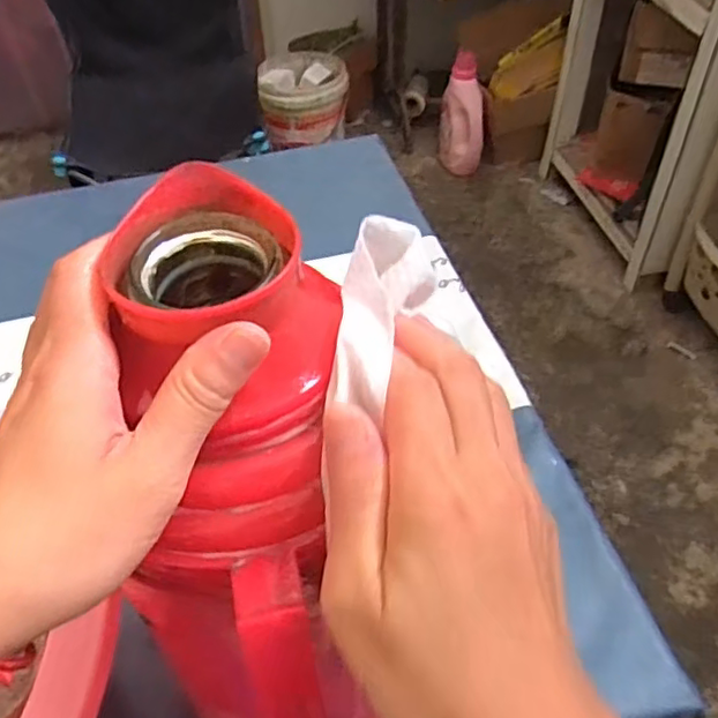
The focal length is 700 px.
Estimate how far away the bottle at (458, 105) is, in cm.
184.2
